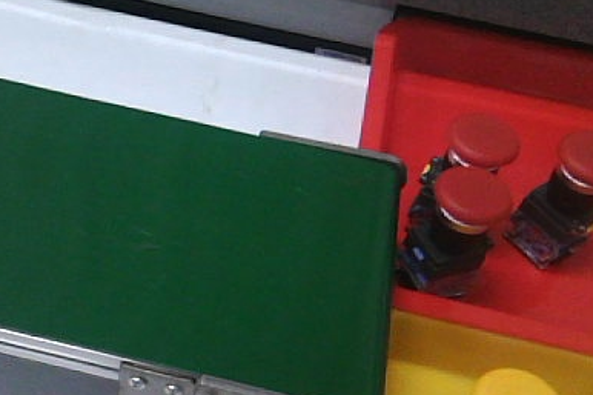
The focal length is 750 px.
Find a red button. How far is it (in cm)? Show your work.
Position in the image: (486, 142)
Edge pixels: (449, 141), (518, 141)
Size in the image = 518 − 449 = 69 px
Real size ≈ 3.6 cm
Distance from the camera = focal length × real size ÷ size in the image = 750 × 3.6 ÷ 69 = 39.1 cm
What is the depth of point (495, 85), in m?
0.54
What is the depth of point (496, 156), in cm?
39.3
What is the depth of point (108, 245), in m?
0.35
